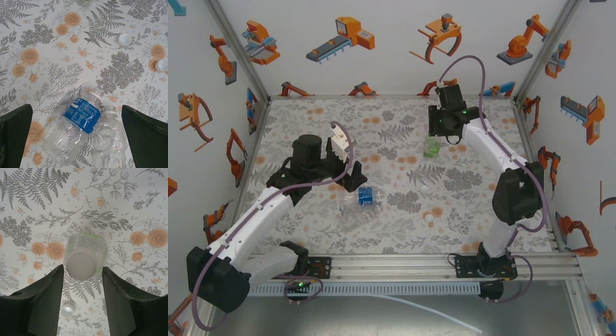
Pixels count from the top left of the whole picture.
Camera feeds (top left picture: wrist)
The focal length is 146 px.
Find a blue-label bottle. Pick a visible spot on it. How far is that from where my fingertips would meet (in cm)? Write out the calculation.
Where the fingertips would meet: pixel (76, 107), depth ≈ 14.9 cm
Blue-label bottle: pixel (82, 118), depth ≈ 26.6 cm
Forward = object depth - fingertip depth = 26.6 - 14.9 = 11.7 cm
Right of the fingertips ≈ 1.2 cm
Down from the fingertips ≈ 3.5 cm
Distance = sqrt(forward^2 + right^2 + down^2) = sqrt(11.7^2 + 1.2^2 + 3.5^2) = 12.3 cm
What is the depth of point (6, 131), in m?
0.10
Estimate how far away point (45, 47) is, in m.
0.35
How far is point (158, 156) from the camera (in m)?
0.08
